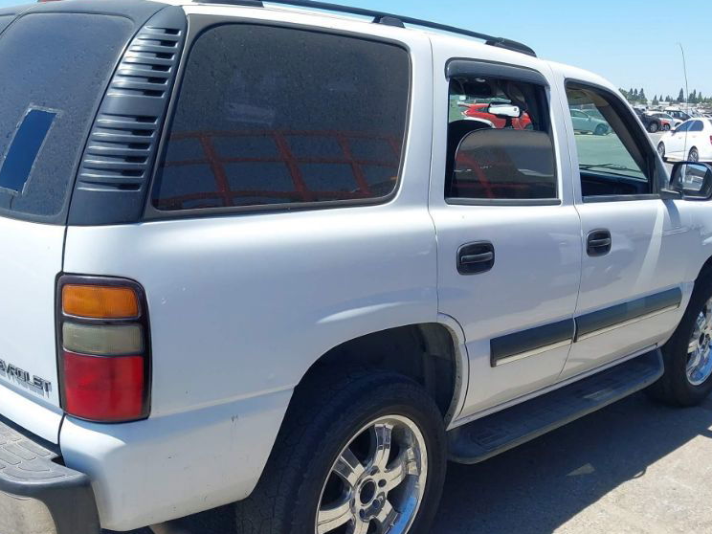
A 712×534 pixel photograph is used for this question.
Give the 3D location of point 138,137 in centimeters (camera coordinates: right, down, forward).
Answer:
(-59, -35, 214)

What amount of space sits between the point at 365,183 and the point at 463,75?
2.50 feet

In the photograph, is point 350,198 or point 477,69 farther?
point 477,69

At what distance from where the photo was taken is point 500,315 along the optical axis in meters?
3.17

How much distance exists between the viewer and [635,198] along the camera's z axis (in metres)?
4.09

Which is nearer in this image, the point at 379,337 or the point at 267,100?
the point at 267,100

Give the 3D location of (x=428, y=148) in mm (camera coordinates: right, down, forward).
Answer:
(262, -431, 2931)

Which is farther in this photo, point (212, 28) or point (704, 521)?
point (704, 521)

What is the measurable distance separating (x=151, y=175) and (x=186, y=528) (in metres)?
1.10

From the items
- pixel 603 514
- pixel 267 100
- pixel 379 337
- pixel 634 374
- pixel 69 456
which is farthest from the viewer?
pixel 634 374

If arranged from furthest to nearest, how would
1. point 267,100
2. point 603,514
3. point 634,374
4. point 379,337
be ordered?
1. point 634,374
2. point 603,514
3. point 379,337
4. point 267,100

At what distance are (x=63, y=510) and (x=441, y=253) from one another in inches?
60.2

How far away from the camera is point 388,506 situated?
295 centimetres

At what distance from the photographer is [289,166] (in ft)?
8.19

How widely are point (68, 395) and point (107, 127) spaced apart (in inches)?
29.1

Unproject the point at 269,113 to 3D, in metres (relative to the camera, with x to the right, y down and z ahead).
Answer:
(-0.27, -0.48, 2.47)

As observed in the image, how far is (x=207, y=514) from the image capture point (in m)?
3.38

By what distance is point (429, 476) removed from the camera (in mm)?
3026

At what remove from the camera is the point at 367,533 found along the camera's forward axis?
2.94 metres

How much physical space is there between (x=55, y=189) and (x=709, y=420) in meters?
4.26

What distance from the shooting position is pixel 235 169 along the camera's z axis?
2.34m

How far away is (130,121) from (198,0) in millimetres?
573

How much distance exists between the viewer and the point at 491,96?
3.91 metres
